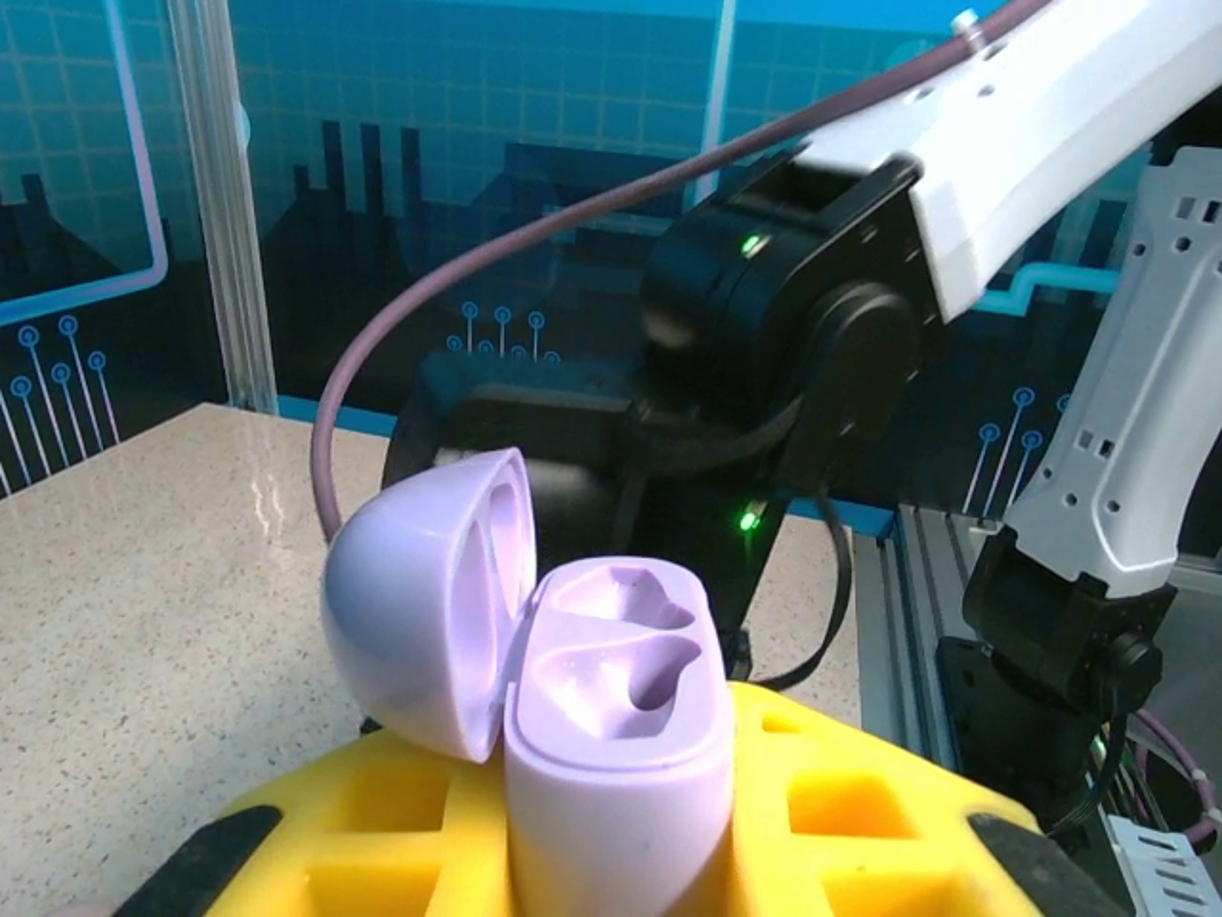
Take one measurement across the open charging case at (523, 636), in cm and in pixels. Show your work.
Physical size ≈ 4.3 cm
Edge pixels: (399, 484), (708, 861)
Size in pixels = sqrt((708 - 399)^2 + (861 - 484)^2) = 487 px
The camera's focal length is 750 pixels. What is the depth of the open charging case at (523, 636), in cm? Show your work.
Distance from the camera = focal length * physical size / size in pixels = 750 * 4.3 / 487 = 6.6 cm
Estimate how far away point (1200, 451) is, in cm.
33.8
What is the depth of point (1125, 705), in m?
0.37
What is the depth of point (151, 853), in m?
0.35
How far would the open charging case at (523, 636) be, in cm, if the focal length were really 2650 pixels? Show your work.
Distance from the camera = focal length * physical size / size in pixels = 2650 * 4.3 / 487 = 23.4 cm
